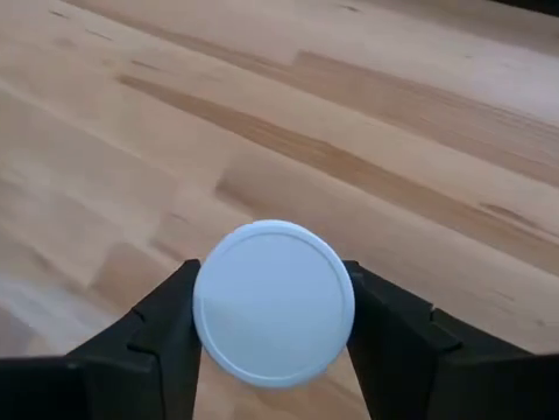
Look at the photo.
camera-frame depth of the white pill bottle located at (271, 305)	8 centimeters.
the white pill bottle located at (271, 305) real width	4 centimeters.
